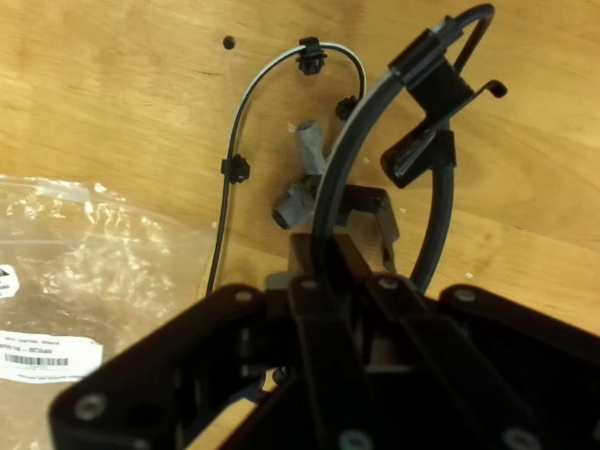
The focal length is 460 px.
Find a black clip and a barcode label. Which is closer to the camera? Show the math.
Black clip: at (310, 55), depth ≈ 33.5 cm
Barcode label: at (22, 360), depth ≈ 37.8 cm
Compare the depths: 33.5 < 37.8
Closer: black clip
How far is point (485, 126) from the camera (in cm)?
35.3
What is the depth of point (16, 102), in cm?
34.6
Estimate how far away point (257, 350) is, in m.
0.122
